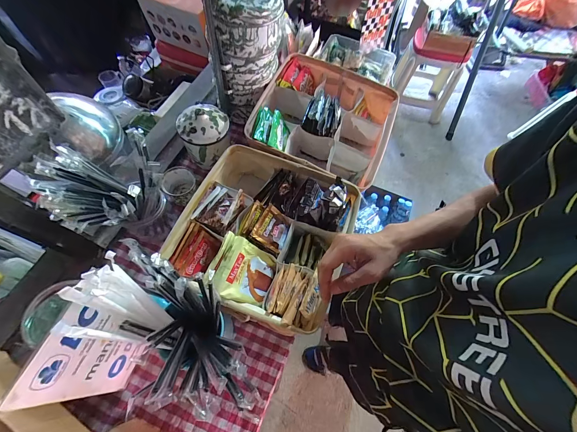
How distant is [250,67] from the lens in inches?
20.99

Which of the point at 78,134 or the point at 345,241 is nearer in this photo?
the point at 345,241

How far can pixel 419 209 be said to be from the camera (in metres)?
1.69

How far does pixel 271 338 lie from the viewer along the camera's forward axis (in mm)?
489

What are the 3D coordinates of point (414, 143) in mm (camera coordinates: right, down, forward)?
(905, -517, 1913)

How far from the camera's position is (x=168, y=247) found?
44.8cm

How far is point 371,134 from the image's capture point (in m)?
0.65

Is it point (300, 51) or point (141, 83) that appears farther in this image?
point (141, 83)

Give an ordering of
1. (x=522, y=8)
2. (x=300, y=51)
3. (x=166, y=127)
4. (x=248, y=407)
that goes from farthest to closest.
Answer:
(x=522, y=8) > (x=300, y=51) > (x=166, y=127) > (x=248, y=407)

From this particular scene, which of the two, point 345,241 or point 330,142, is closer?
point 345,241

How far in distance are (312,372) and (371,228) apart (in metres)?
0.71

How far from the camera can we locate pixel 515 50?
6.125ft

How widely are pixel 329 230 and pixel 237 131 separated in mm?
367

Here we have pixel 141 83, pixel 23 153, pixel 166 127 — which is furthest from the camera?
pixel 141 83

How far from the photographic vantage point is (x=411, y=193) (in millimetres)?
1758

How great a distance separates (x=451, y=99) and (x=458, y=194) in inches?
29.42

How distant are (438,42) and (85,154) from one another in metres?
1.90

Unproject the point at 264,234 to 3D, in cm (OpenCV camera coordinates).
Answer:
(-4.3, 3.4, 47.6)

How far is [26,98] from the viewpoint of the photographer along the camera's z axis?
296mm

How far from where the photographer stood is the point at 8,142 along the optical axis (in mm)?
294

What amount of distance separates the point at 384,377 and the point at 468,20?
6.603 ft

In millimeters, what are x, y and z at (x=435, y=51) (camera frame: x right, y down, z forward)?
(904, -1007, 1637)

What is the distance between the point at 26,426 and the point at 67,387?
0.142ft
